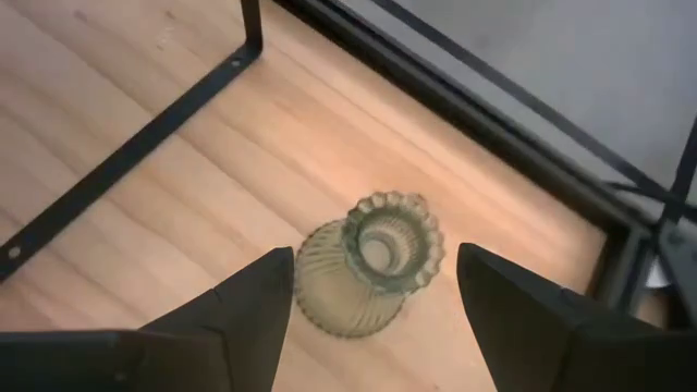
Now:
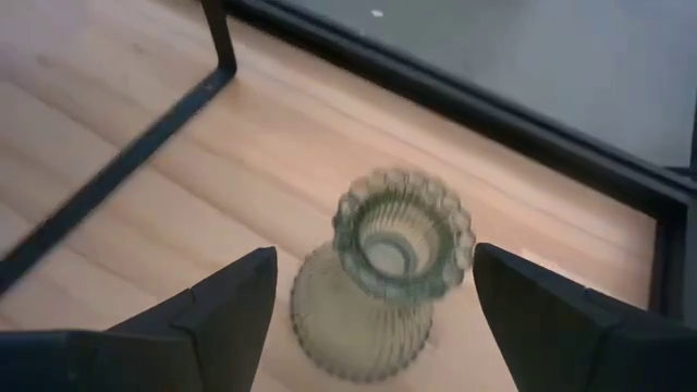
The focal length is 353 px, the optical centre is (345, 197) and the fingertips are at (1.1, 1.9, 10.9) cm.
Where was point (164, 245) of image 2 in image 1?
[191, 209]
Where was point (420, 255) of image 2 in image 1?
[403, 257]
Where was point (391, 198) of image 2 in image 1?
[387, 213]
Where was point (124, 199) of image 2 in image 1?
[158, 163]
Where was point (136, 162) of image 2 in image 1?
[169, 130]
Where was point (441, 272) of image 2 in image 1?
[415, 276]
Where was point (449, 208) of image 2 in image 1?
[428, 228]
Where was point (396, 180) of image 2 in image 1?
[393, 201]
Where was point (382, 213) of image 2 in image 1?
[379, 220]
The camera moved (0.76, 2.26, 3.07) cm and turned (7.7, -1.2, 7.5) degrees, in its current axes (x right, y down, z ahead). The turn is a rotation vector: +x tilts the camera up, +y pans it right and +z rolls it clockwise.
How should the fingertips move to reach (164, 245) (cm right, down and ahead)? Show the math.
Match in image 1: (191, 209)
Lens distortion: small
Corrected for the turn = (191, 209) rotated by (-7.7, 1.2, -7.5) degrees = (203, 276)
Parallax in x = 203 - 164 = 39 px
Pixels from centre = 203 - 345 = -142 px
Depth = (focal length · move right - pixels from centre · move ahead) / parallax = (353 · 0.76 - (-142) · 3.07) / 39 = (268.28 - (-435.94)) / 39 = 704.22 / 39 = 18.1 cm
Right of the camera = (x - centre x) · depth / focal length = (164 - 345) · 18.1 / 353 = -9.3 cm
Down from the camera = (y - centre y) · depth / focal length = (245 - 197) · 18.1 / 353 = 2.5 cm
Offset = (right, down, depth) - fingertips = (-9.3, 2.5, 18.1) - (1.1, 1.9, 10.9) = (-10.4, 0.6, 7.2) cm
Between the fingers? no
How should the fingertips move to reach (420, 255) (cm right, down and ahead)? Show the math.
Match in image 1: (403, 257)
Lens distortion: small
Corrected for the turn = (403, 257) rotated by (-7.7, 1.2, -7.5) degrees = (423, 298)
Parallax in y = 298 - 255 = 43 px
Pixels from centre = 298 - 197 = 101 px
Depth = (focal length · move down - pixels from centre · move ahead) / parallax = (353 · 2.26 - 101 · 3.07) / 43 = (797.78 - 310.07) / 43 = 487.71 / 43 = 11.3 cm
Right of the camera = (x - centre x) · depth / focal length = (420 - 345) · 11.3 / 353 = 2.4 cm
Down from the camera = (y - centre y) · depth / focal length = (255 - 197) · 11.3 / 353 = 1.9 cm
Offset = (right, down, depth) - fingertips = (2.4, 1.9, 11.3) - (1.1, 1.9, 10.9) = (1.3, 0.0, 0.4) cm
Between the fingers? yes
